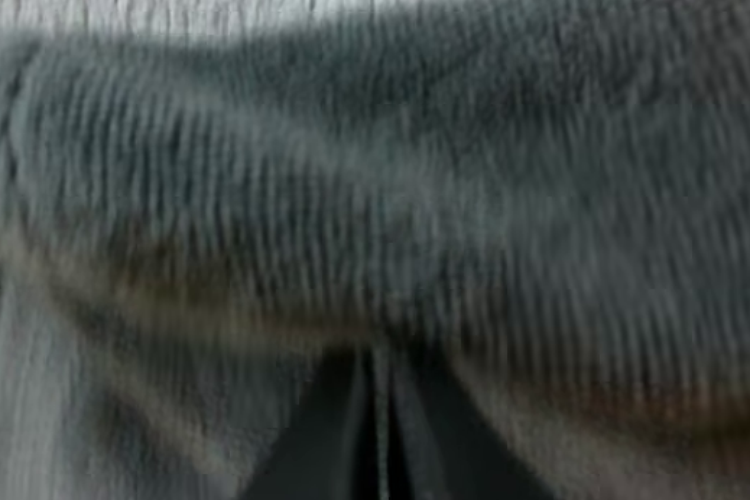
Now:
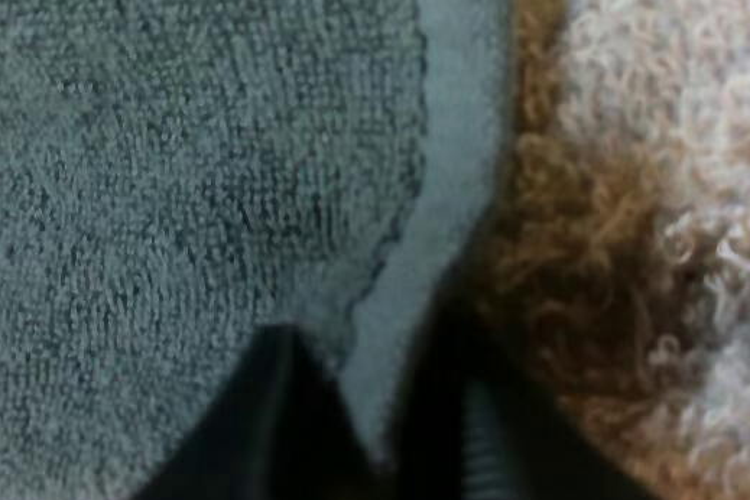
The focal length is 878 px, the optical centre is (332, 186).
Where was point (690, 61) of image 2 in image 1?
out of view
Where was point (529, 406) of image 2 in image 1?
on the gripper
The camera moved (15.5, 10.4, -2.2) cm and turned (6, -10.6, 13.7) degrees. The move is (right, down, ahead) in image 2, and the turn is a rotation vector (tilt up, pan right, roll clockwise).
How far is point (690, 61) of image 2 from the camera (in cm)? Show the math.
Same point in image 1: out of view, so can't triangulate
Estimated depth ≈ 9.6 cm
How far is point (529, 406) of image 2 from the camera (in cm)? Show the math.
Same point in image 1: it moves with the camera, so can't triangulate
Estimated depth ≈ 8.0 cm
